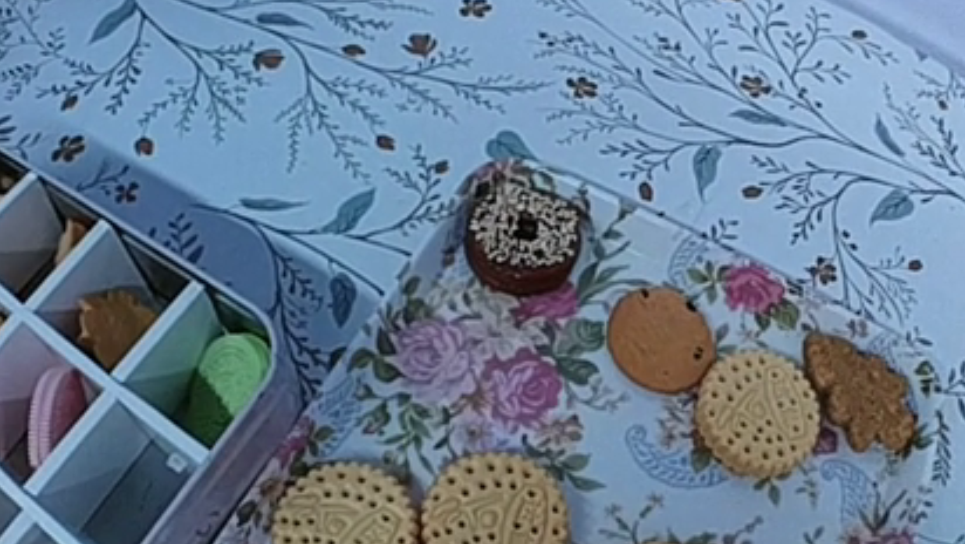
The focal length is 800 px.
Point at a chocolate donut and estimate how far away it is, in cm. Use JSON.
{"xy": [521, 228], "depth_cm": 29.9}
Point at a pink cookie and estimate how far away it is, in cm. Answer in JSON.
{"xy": [59, 399], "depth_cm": 24.0}
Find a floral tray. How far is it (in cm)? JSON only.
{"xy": [460, 369], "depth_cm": 28.7}
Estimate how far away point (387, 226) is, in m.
0.323
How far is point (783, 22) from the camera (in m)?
0.382
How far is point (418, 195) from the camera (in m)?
0.330
